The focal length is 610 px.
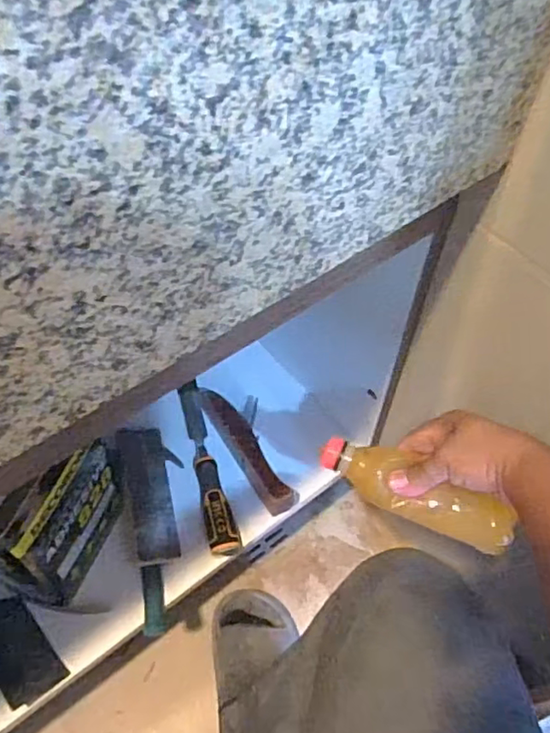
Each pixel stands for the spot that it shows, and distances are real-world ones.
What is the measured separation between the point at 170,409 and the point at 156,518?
0.170 metres

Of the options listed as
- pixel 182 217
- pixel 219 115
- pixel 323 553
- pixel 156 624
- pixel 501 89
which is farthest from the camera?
pixel 323 553

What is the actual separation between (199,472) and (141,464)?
0.267ft

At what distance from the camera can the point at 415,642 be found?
16.13 inches

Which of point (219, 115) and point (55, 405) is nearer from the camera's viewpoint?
point (219, 115)

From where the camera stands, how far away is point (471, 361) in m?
0.590

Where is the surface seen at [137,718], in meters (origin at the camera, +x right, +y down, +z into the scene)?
(-0.185, 0.473, 0.814)

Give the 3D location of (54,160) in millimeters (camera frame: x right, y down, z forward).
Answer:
(-77, -71, 211)

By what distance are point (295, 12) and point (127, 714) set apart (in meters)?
0.867

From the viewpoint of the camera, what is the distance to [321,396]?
3.072 feet

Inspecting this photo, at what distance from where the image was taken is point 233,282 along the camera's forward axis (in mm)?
327

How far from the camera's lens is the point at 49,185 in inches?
8.49

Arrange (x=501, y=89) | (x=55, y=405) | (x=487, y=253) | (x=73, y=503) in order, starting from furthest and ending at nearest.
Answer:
(x=73, y=503) > (x=487, y=253) > (x=501, y=89) > (x=55, y=405)

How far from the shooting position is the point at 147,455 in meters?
0.800

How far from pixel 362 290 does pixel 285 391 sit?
0.197m

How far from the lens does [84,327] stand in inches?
10.91

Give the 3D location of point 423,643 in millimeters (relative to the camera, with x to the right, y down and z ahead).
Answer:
(100, 187, 409)

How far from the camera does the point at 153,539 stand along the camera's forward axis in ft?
2.465

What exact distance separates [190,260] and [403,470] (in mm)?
321

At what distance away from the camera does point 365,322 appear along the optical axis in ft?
3.091

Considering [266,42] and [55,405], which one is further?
[55,405]

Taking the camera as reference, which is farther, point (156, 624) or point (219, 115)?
point (156, 624)

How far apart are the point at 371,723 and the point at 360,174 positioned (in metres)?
0.338
